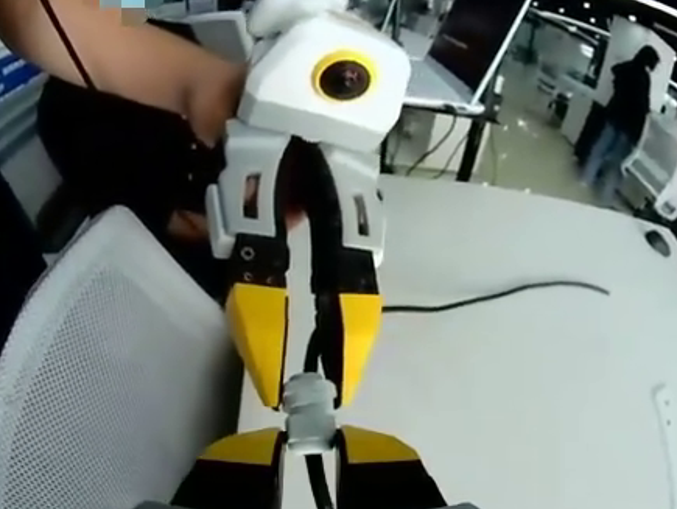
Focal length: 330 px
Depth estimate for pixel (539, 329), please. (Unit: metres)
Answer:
0.362 m
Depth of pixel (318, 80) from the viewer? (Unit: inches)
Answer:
5.0 in
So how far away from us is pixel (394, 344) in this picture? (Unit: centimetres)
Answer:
33.4 cm
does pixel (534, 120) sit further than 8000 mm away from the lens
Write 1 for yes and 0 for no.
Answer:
0
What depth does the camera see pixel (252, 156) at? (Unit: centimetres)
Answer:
14.7 cm
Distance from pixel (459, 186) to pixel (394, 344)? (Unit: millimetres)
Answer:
364 mm
